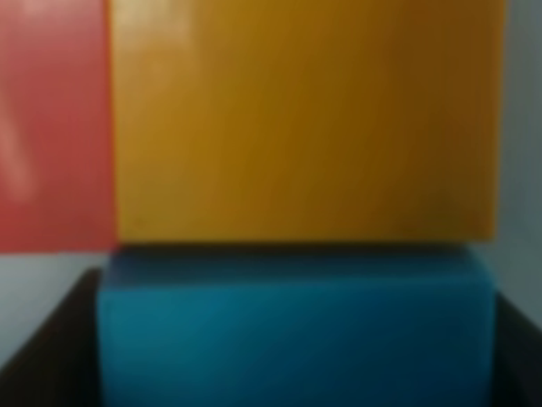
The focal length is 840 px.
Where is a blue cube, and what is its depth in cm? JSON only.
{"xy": [295, 336], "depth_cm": 9.4}
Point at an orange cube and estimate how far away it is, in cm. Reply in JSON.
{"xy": [306, 43], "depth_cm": 9.0}
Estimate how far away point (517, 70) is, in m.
0.126
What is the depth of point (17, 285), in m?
0.132
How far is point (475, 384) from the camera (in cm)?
9.5
